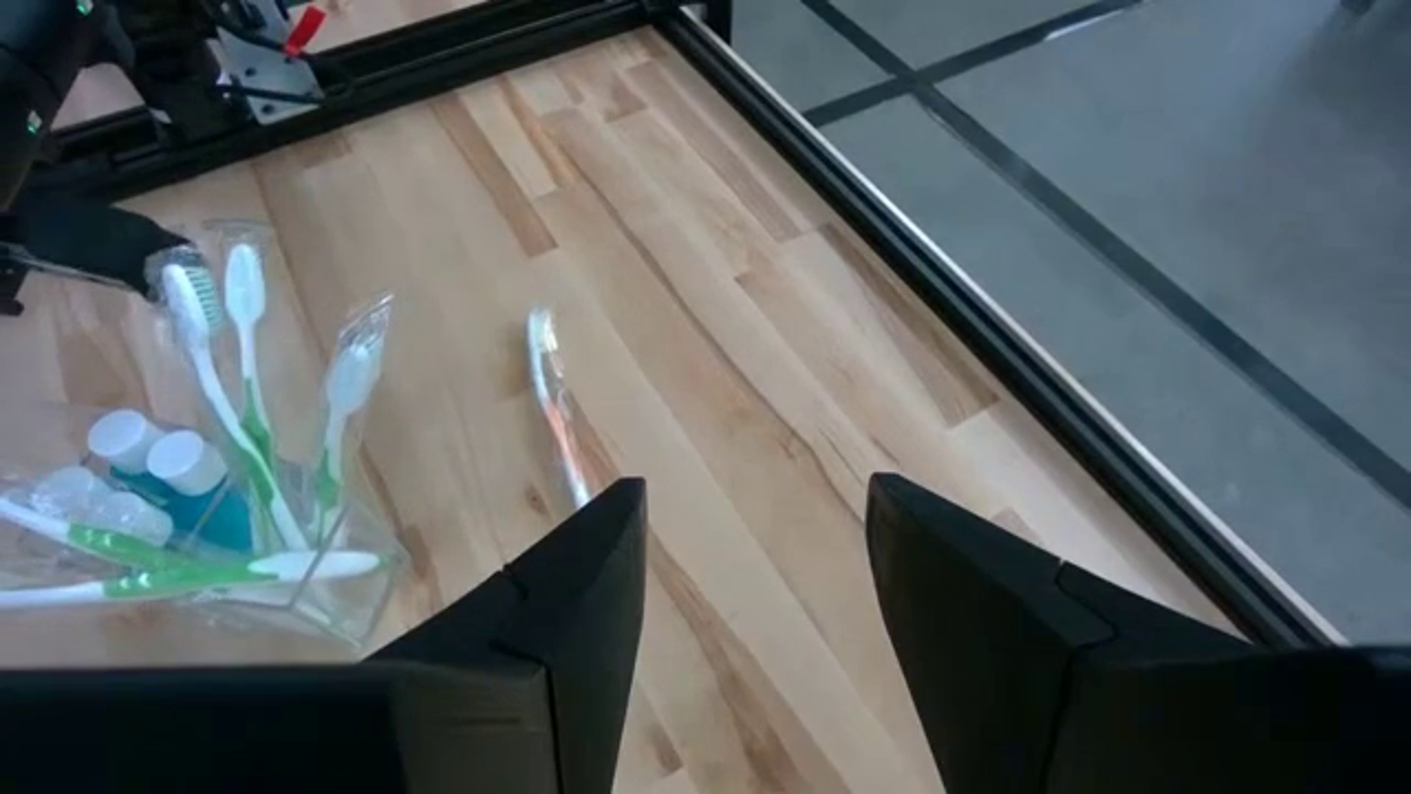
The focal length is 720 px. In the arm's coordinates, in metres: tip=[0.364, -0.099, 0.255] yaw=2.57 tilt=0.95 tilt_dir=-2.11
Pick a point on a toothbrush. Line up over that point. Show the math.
Toothbrush: pixel (272, 572)
Spot straight below the gripper: (743, 756)
Gap right in the image ≈ -0.198 m
Gap up in the image ≈ 0.058 m
Image right, in the arm's axes = (cos(yaw), sin(yaw)) = (cos(2.57), sin(2.57)) = (-0.841, 0.541)
Image up, in the arm's axes = (-sin(yaw), cos(yaw)) = (-0.541, -0.841)
Move = gap right · image right + gap up · image up = -0.198 · (-0.841, 0.541) + 0.058 · (-0.541, -0.841) = (0.135, -0.156) m
Goal = tip + move = (0.364, -0.099) + (0.135, -0.156) = (0.499, -0.255) m
Distance to move = √(0.135² + (-0.156)²) = 0.206 m
Lined up before moving (within 0.02 m)? 0.206 ≥ 0.02, so no
